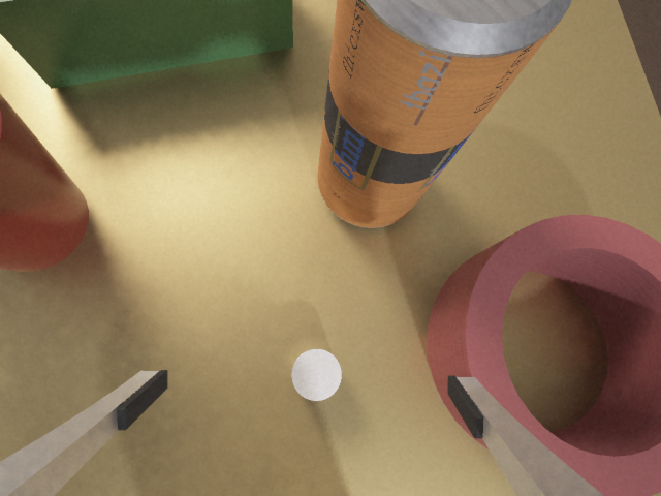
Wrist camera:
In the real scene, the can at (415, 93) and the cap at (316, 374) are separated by 12.0 cm, point to point.
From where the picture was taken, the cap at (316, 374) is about 17.8 cm away.
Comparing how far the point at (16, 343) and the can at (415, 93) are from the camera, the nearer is the can at (415, 93).
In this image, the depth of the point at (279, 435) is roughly 18.8 cm.
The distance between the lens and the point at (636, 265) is 17.0 cm.
